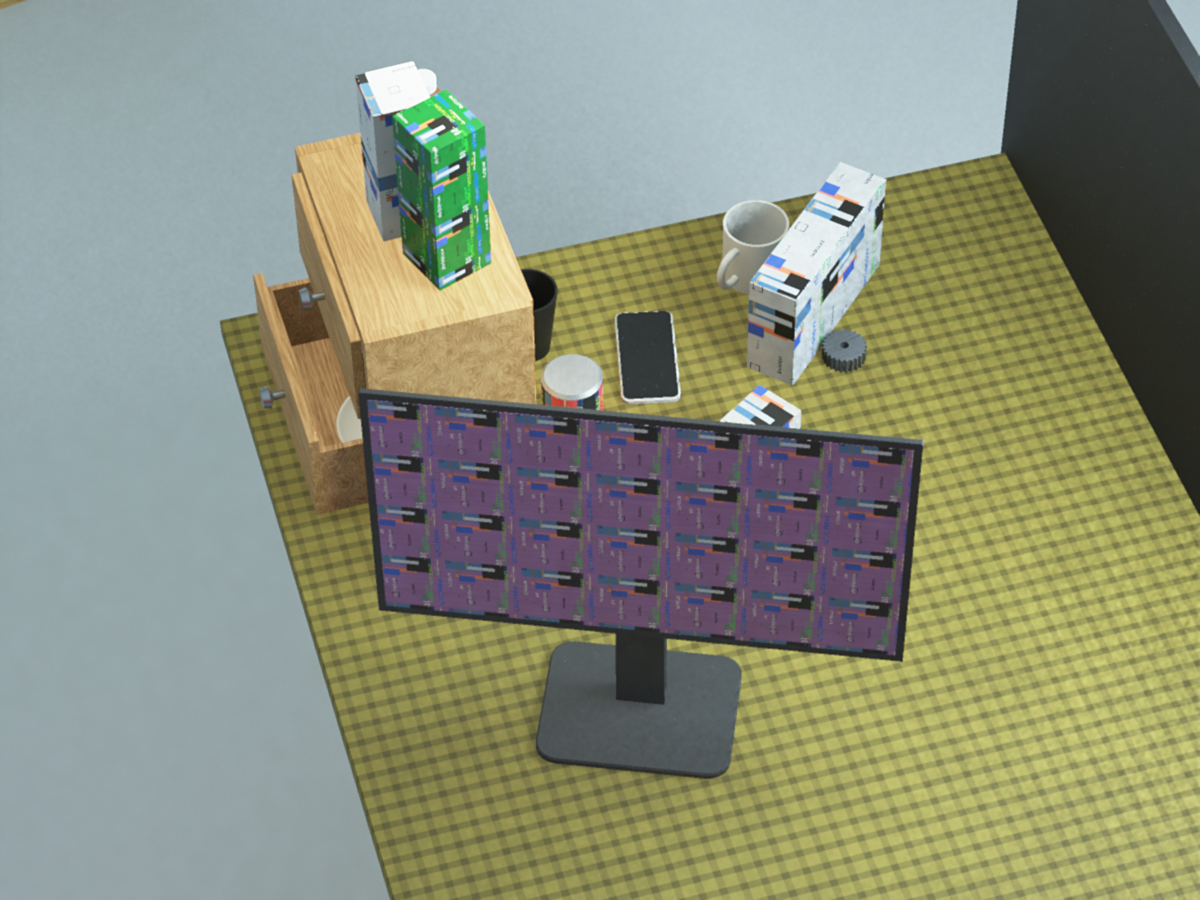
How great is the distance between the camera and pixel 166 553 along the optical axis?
5.061 meters

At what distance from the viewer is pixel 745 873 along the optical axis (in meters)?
3.668

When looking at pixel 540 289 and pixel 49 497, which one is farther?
pixel 49 497

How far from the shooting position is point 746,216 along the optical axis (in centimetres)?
424.7

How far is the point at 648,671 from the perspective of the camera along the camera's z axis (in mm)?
3764

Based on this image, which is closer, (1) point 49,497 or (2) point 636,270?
(2) point 636,270

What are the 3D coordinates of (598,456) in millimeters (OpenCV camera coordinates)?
(-2, 7, 3484)

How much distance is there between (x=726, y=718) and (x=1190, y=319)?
0.709 metres

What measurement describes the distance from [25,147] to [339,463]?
1907 mm

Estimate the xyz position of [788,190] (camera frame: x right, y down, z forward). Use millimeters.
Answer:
(312, -429, 5559)

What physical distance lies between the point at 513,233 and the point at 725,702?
1830 millimetres

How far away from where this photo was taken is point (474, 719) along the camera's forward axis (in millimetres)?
3809

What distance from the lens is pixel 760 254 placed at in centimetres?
418.8

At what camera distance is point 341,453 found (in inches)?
154.40

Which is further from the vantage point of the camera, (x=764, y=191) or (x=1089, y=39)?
(x=764, y=191)

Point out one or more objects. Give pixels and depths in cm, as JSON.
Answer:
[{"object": "box", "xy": [442, 189], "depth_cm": 369.9}, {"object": "monitor", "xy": [641, 554], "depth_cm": 359.5}]

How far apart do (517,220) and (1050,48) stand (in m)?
1.543

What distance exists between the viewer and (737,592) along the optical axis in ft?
11.882
